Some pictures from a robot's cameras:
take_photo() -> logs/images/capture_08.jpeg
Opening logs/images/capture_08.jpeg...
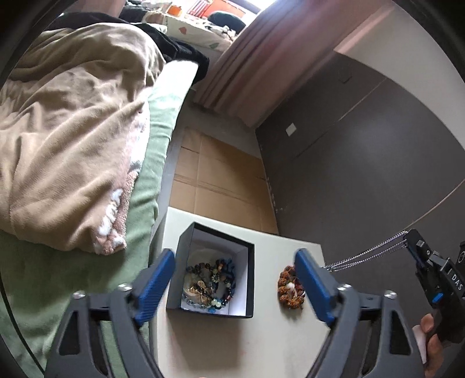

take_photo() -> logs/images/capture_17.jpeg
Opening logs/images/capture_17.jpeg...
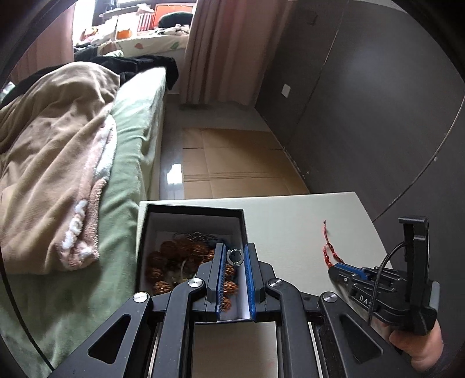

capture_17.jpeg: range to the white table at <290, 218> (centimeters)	27
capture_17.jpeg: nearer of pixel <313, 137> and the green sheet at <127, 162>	green sheet at <127, 162>
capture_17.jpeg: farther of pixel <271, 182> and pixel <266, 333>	pixel <271, 182>
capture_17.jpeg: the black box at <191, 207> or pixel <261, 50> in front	black box at <191, 207>
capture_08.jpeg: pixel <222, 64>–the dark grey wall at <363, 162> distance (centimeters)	116
